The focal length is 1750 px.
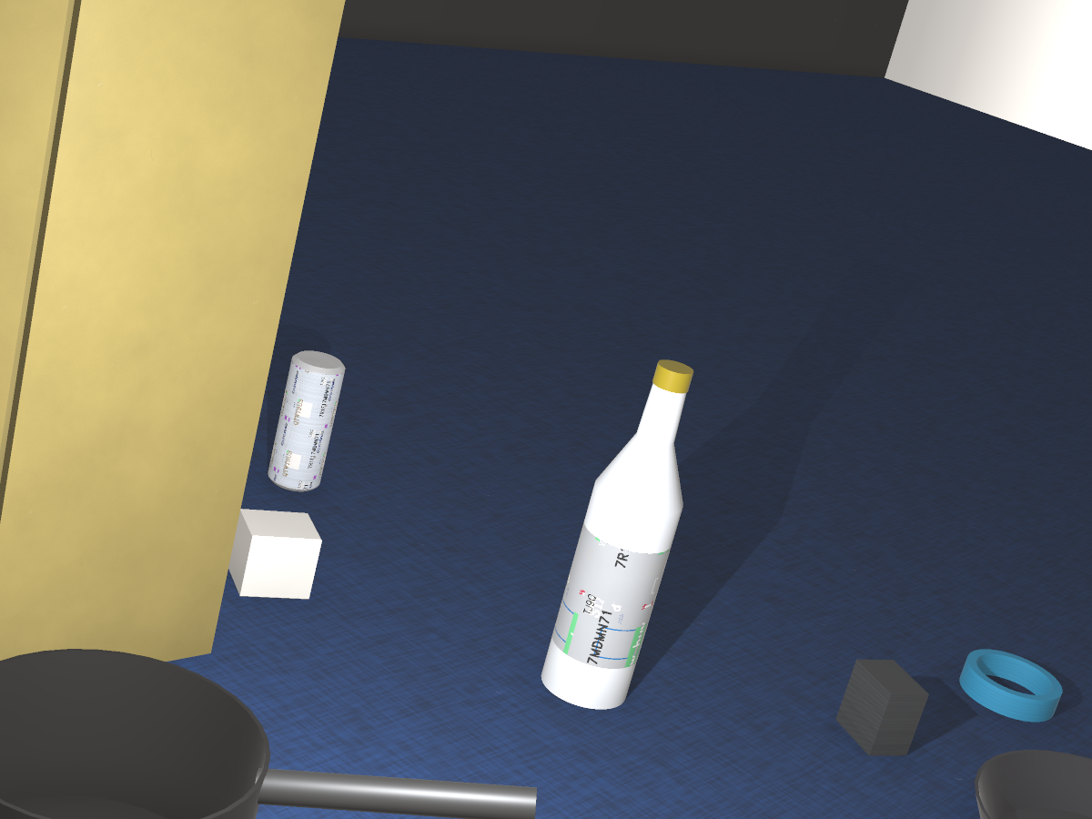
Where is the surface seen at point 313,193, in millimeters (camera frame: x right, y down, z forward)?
(-377, -350, 2842)

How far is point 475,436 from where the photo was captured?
2.01 metres

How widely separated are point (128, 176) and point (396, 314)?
1180 mm

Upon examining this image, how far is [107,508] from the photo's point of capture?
128.9 centimetres

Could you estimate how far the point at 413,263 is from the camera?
260.9 cm

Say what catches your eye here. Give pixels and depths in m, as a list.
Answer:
- block (882,707): 1.522 m
- box (274,554): 1.515 m

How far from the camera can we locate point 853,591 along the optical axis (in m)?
1.86

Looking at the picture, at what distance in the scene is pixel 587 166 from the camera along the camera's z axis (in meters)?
3.57

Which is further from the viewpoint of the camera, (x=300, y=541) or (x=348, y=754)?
(x=300, y=541)

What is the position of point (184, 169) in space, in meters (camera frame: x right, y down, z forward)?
(-0.250, -0.165, 1.211)

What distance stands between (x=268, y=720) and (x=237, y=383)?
0.26 meters

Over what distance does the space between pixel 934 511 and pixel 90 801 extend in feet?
4.12

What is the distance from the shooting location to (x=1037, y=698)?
1.67 metres

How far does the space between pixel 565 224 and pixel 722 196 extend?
2.172ft

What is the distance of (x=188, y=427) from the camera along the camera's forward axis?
1308 millimetres

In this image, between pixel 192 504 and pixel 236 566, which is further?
pixel 236 566

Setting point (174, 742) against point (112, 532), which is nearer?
point (174, 742)

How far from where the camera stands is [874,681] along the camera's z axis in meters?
1.53
